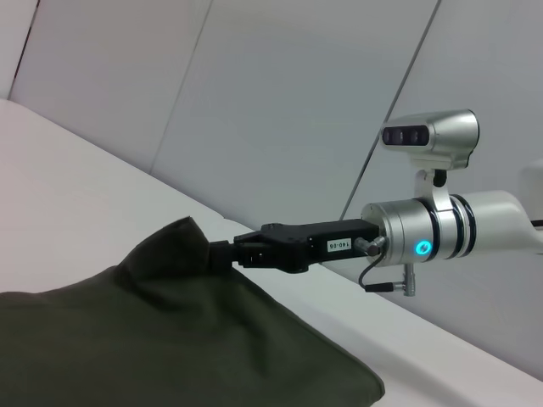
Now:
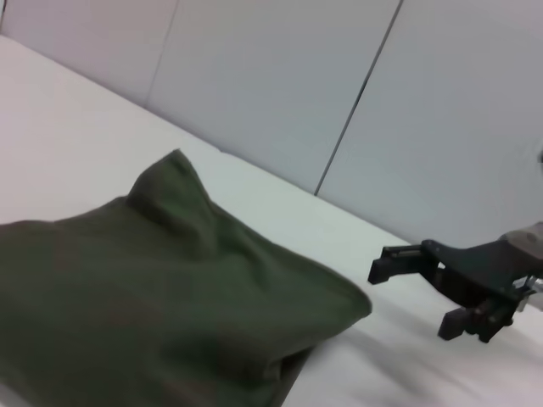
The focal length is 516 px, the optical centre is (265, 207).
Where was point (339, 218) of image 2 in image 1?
[347, 287]
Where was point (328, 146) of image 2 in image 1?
[335, 212]
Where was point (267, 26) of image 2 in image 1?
[273, 95]
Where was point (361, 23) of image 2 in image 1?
[365, 92]
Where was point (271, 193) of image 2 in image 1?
hidden
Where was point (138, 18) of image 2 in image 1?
[146, 87]
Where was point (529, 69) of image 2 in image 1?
[538, 136]
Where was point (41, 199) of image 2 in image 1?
[32, 266]
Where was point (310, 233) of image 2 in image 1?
[317, 304]
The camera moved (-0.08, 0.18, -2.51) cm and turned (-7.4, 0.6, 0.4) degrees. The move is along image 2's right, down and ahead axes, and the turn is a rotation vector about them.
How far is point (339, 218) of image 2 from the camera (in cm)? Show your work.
Same point in image 1: (347, 287)
Lens distortion: small
With the camera's turn undone = (347, 287) rotated by (7.4, -0.6, -0.4) degrees = (341, 219)
Disparity in x = 341 - 339 = 2 px, too small to triangulate
Depth by eye: about 80.0 cm
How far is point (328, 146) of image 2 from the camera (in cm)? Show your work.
Same point in image 1: (335, 212)
Lens distortion: small
With the camera's turn undone = (335, 212) rotated by (7.4, -0.6, -0.4) degrees = (330, 145)
Disparity in x = 330 - 328 = 2 px, too small to triangulate
Depth by eye: about 87.2 cm
